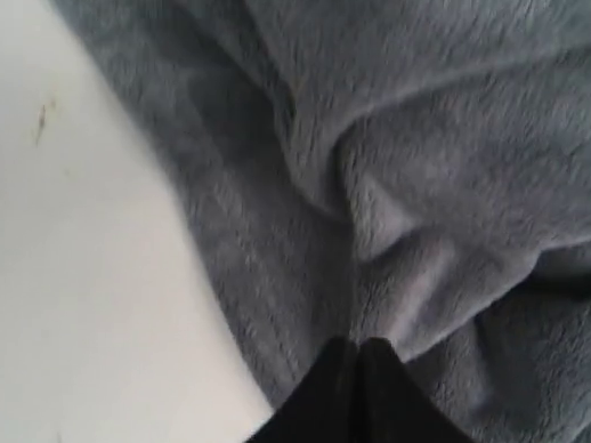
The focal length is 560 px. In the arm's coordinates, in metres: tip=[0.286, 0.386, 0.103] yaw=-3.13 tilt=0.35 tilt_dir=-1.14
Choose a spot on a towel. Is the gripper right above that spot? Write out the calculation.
Towel: pixel (469, 182)
Where the gripper would land: (388, 324)
Offset right in the picture: about 0.025 m
Offset up in the picture: about 0.052 m
Picture right, in the arm's axes = (cos(yaw), sin(yaw)) = (cos(-3.13), sin(-3.13)) = (-1.000, -0.012)
Picture up, in the arm's axes = (-sin(yaw), cos(yaw)) = (0.012, -1.000)
Move = offset right * picture right + offset up * picture up = 0.025 * (-1.000, -0.012) + 0.052 * (0.012, -1.000) = (-0.024, -0.052) m
Target = tip + move = (0.286, 0.386) + (-0.024, -0.052) = (0.262, 0.334) m
Length of the move = sqrt((-0.024)^2 + (-0.052)^2) = 0.057 m
Lined up (within 0.02 m)? 0.057 >= 0.02, so no
